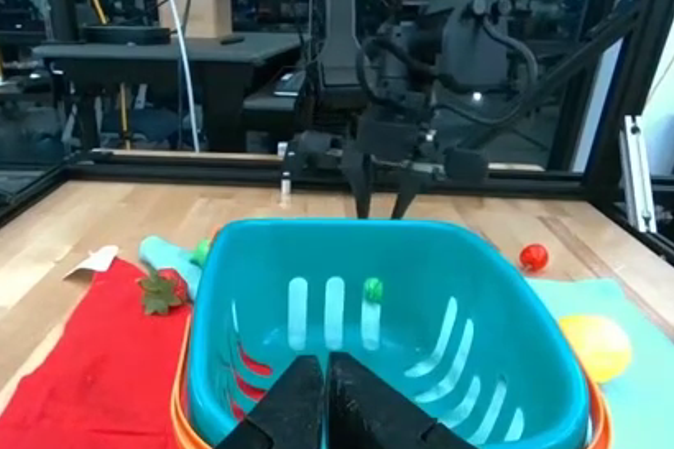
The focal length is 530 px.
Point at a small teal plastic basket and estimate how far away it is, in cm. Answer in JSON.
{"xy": [457, 337], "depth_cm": 33.0}
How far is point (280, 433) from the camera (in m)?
0.07
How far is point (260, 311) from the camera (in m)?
0.37
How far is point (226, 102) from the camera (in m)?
1.00
